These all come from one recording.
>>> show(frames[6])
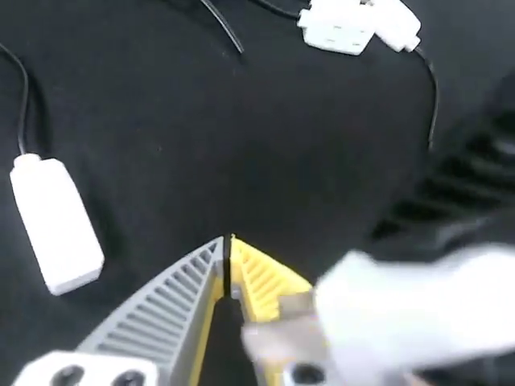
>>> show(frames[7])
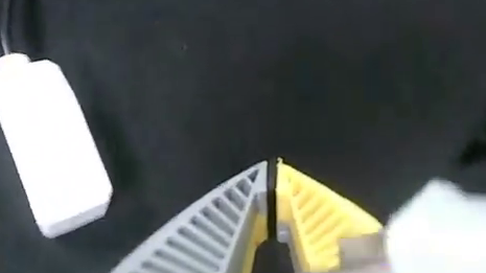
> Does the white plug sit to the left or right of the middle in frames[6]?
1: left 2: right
1: left
